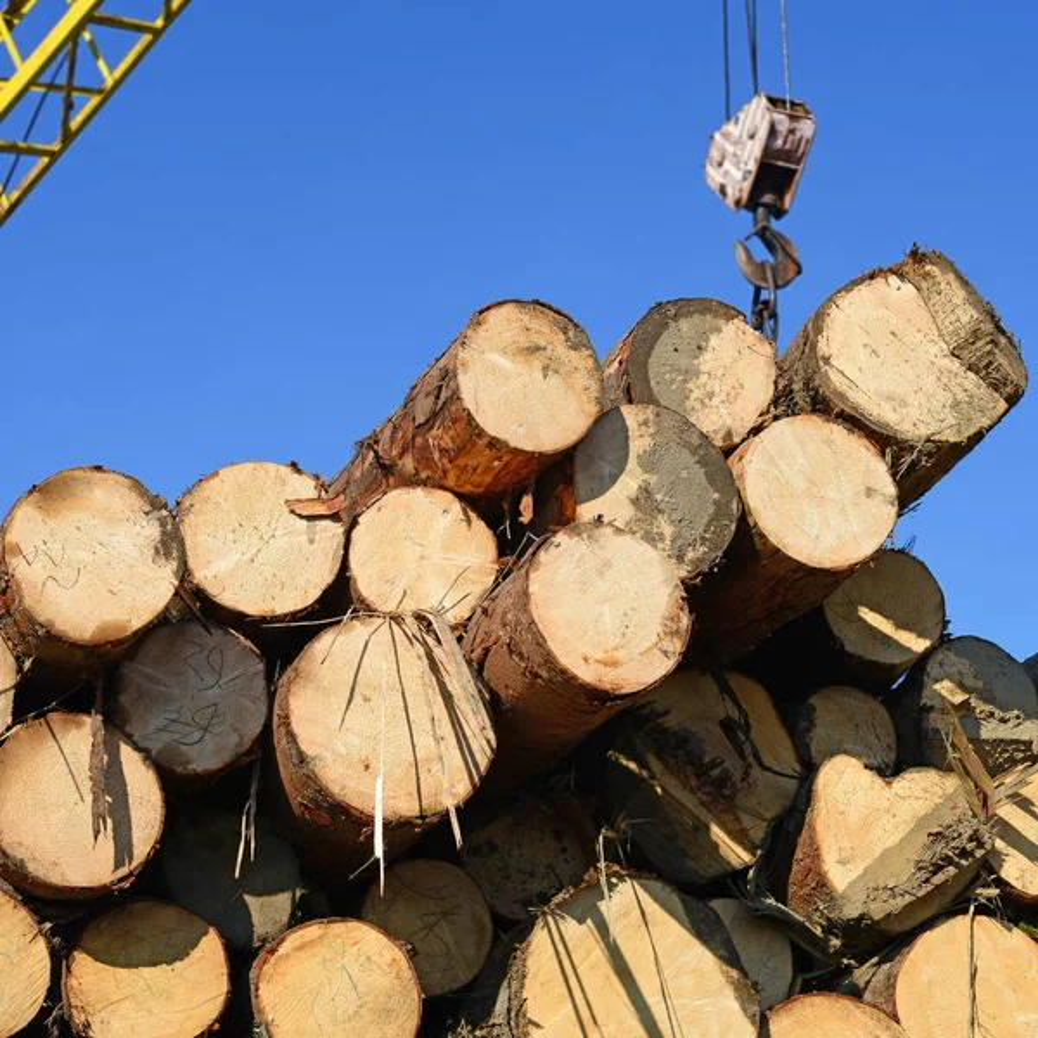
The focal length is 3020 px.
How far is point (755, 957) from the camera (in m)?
10.117
